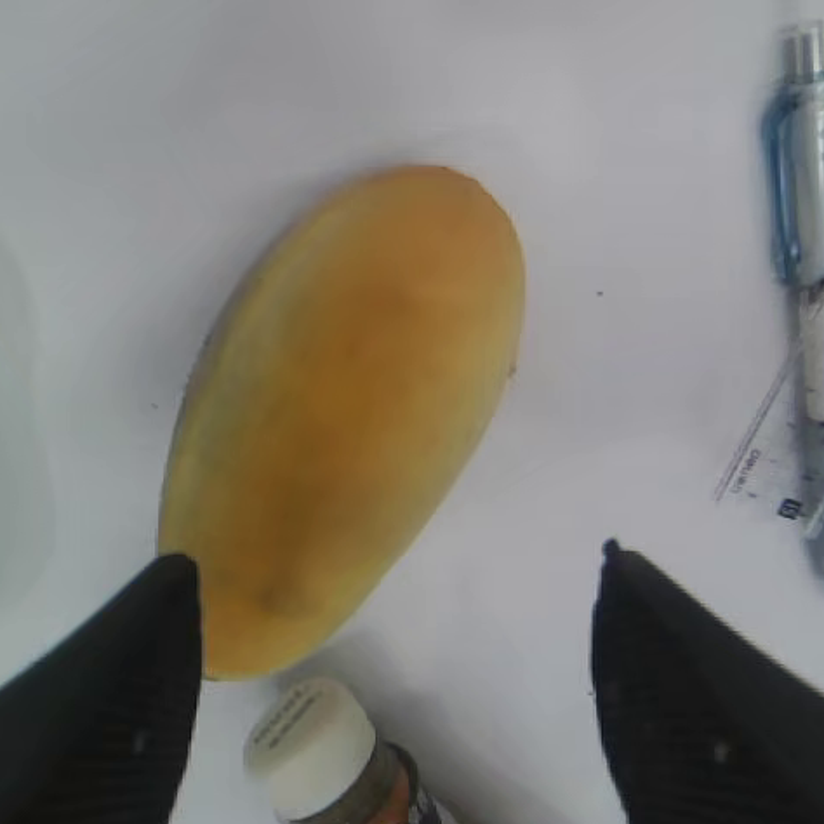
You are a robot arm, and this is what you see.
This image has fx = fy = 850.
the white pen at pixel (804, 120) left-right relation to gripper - Right
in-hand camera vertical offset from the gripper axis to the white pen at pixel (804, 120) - 6.0 cm up
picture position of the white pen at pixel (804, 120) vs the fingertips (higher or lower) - Higher
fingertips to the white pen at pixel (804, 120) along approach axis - 10.3 cm
